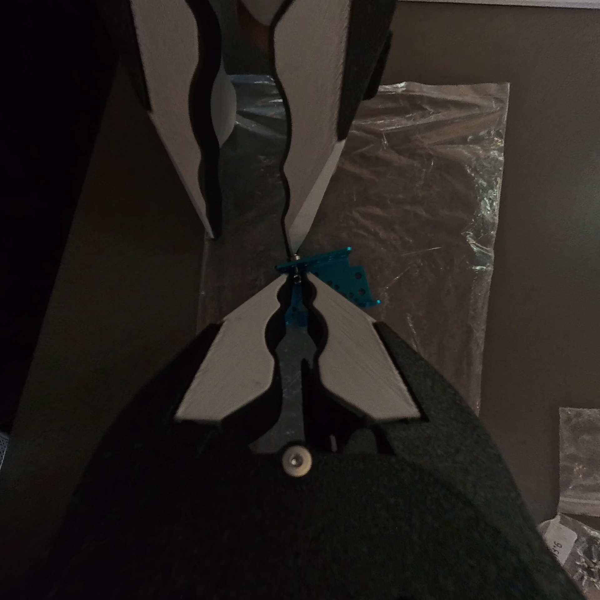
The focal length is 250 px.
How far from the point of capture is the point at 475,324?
0.490ft

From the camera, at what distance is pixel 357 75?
0.09 m

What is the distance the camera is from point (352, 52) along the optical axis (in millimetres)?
82

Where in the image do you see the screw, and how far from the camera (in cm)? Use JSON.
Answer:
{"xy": [296, 258], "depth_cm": 14.5}

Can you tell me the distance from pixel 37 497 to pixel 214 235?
0.707 feet

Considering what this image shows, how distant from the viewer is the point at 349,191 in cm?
15.7

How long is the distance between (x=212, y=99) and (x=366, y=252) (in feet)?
0.37

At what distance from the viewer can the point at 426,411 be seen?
0.07 meters

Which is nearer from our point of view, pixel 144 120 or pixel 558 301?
pixel 558 301

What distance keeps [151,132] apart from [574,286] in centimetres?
27.8

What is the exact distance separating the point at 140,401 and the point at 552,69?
262 millimetres

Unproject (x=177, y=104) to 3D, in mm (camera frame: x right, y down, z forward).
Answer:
(-50, -79, 102)

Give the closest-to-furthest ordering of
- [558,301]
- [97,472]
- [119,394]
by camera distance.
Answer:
[97,472], [558,301], [119,394]

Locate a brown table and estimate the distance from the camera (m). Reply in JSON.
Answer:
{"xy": [552, 227], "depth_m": 0.147}

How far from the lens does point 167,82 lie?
0.320ft

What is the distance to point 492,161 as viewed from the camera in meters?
0.15

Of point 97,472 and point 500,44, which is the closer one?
point 97,472

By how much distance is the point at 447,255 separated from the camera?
151 mm

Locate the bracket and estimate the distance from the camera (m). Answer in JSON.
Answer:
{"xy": [344, 276], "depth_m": 0.151}

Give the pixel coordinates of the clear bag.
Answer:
[406,194]

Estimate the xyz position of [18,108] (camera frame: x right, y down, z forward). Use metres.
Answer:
(-0.150, -0.102, 0.134)
